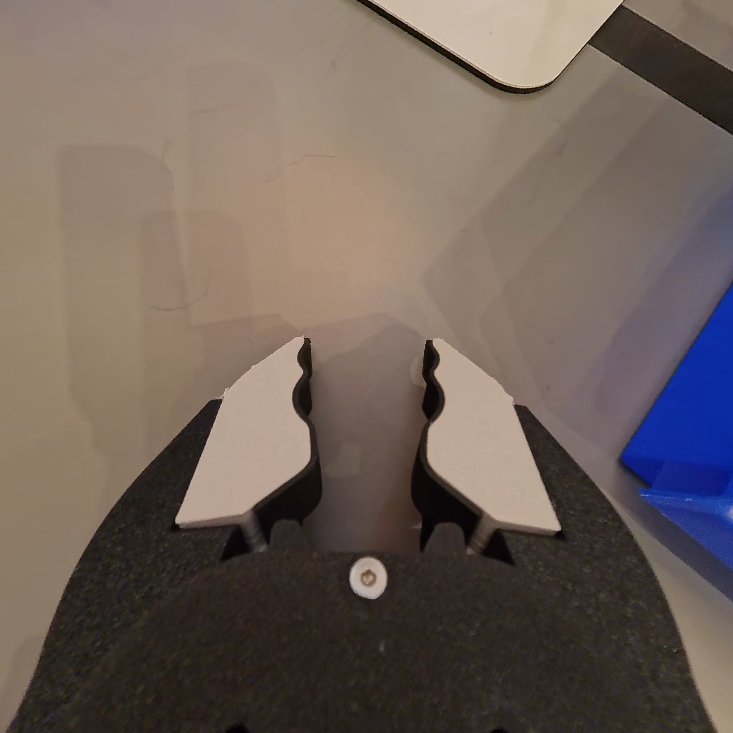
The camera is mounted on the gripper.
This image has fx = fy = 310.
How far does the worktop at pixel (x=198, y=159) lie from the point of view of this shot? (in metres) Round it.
0.17
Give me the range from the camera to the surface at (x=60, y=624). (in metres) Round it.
0.05
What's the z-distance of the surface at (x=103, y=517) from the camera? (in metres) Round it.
0.13
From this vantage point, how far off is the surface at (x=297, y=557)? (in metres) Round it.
0.05
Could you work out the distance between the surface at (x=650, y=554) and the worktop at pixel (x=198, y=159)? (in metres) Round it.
0.29
